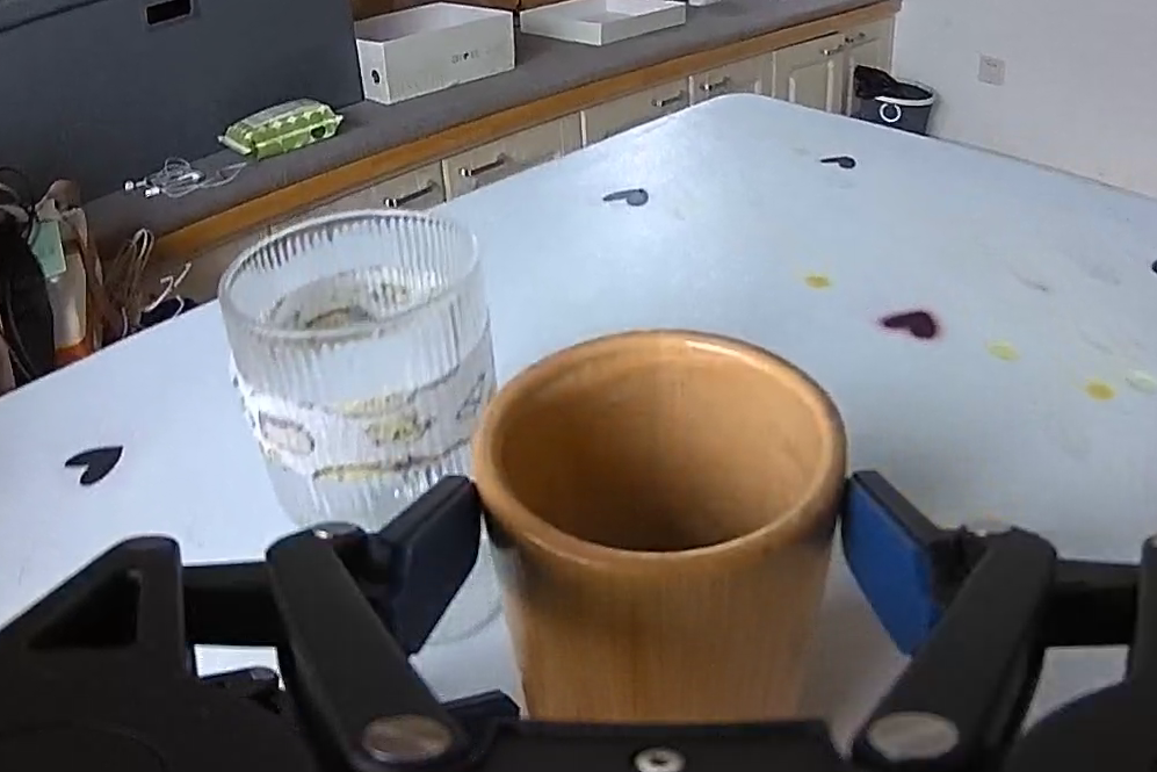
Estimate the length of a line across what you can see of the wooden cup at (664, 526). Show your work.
Real size ≈ 5.3 cm
Edges: (489, 524), (835, 529)
Size in the image = sqrt((835 - 489)^2 + (529 - 524)^2) = 346 px
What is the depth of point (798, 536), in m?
0.123
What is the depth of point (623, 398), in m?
0.166
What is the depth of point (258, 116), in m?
1.274
